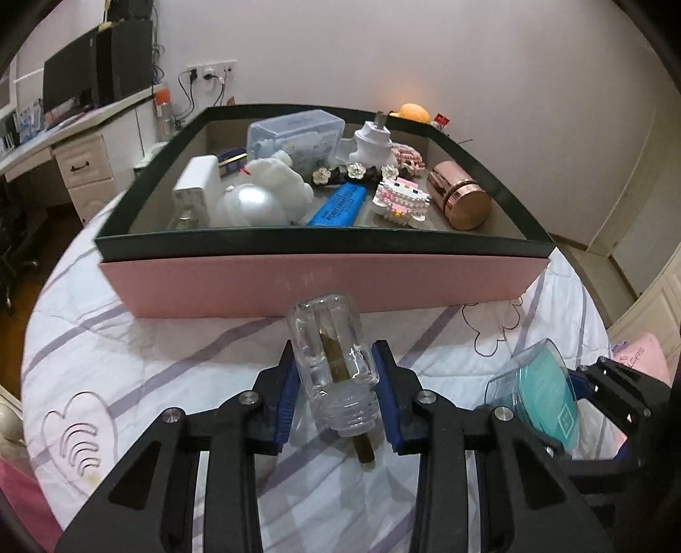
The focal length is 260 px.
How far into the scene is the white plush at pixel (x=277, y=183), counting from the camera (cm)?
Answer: About 14.9 cm.
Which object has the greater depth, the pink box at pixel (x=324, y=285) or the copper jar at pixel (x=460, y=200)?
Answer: The copper jar.
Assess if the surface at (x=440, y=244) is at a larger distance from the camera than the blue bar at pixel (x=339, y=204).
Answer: No.
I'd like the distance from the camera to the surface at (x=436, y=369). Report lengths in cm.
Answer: About 13.2 cm.
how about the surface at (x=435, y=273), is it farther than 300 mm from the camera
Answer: No.
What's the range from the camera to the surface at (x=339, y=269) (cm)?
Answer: About 11.6 cm.
